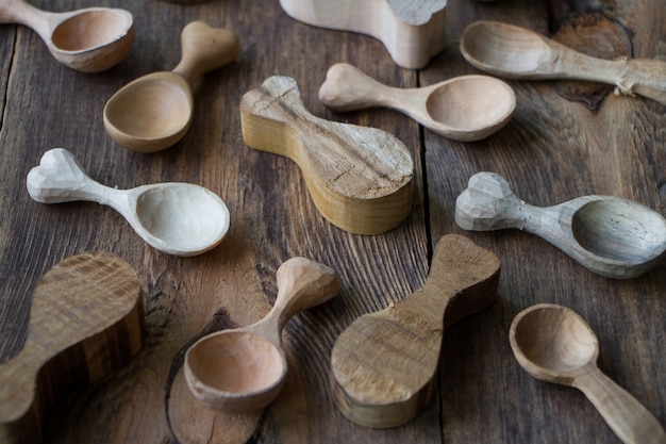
What depth would a depth sensor at the camera report for the wooden spoon at (139, 206)?
A. 407 mm
B. 701 mm
=> B
Please tell me the depth of the whittled wood piece at (428, 103) as seen from the camera.
A. 1395 mm
B. 746 mm
=> B
In terms of distance from the camera, does the round spoon bowl at (235, 371) exceed the spoon handle at (205, 50)?
A. Yes
B. No
=> B
